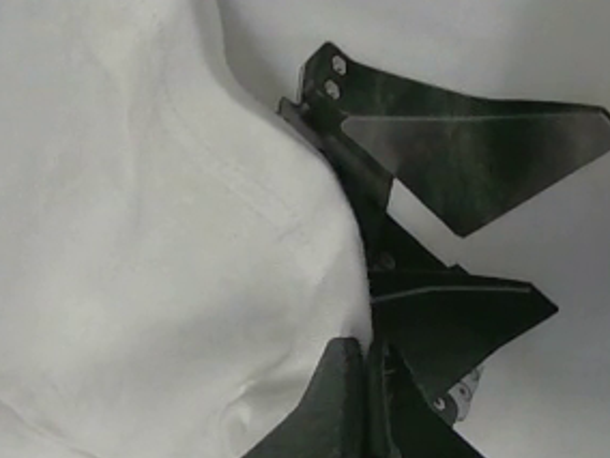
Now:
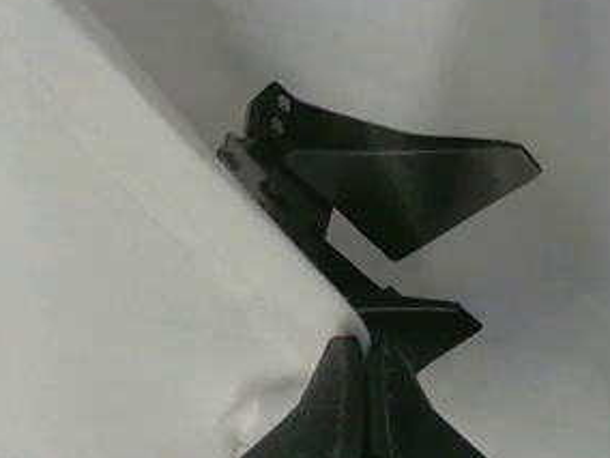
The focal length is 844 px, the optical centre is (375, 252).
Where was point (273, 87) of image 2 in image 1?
[328, 47]
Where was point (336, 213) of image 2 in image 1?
[397, 185]
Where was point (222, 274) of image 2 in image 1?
[279, 245]
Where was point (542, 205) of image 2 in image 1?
out of view
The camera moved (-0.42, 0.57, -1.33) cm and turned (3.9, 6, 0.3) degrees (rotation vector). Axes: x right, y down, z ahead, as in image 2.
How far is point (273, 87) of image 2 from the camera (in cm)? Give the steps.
In image 1: (328, 47)
Lens distortion: small
Without the rotation = (328, 47) rotated by (-3.9, -6, -0.3) degrees = (239, 105)
Shift in x = 239 - 273 = -34 px
Pixels from centre = 239 - 375 = -136 px
Depth = (focal length * move right - pixels from centre * move ahead) / shift = (844 * (-0.42) - (-136) * (-1.33)) / (-34) = (-354.48 - 180.88) / (-34) = -535.36 / (-34) = 15.7 cm
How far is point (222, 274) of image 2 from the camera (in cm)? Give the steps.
In image 1: (279, 245)
Lens distortion: small
Without the rotation = (279, 245) rotated by (-3.9, -6, -0.3) degrees = (188, 304)
Shift in x = 188 - 222 = -34 px
Pixels from centre = 188 - 375 = -187 px
Depth = (focal length * move right - pixels from centre * move ahead) / shift = (844 * (-0.42) - (-187) * (-1.33)) / (-34) = (-354.48 - 248.71) / (-34) = -603.19 / (-34) = 17.7 cm
